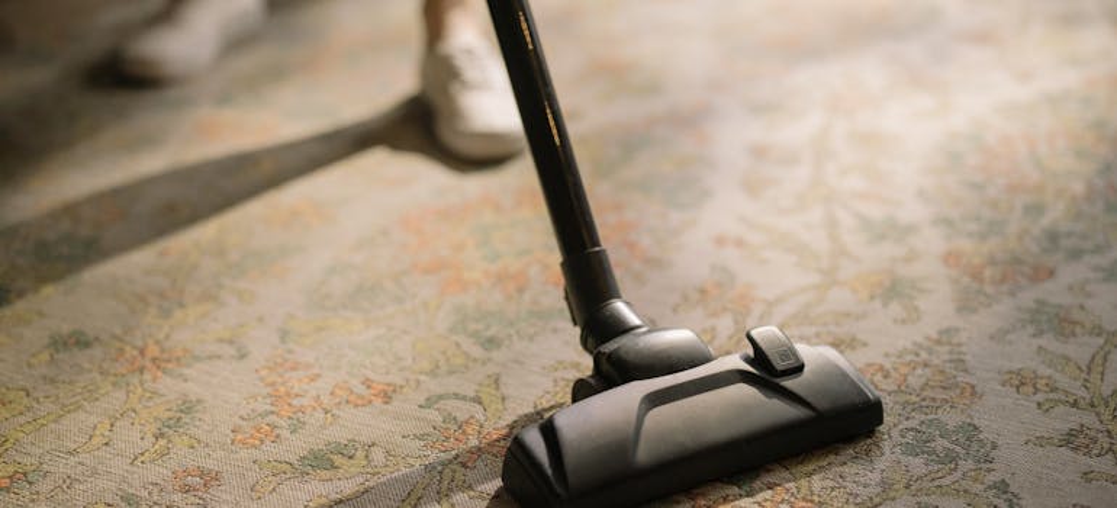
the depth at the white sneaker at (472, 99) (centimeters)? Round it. About 198 centimeters.
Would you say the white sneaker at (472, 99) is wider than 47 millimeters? Yes.
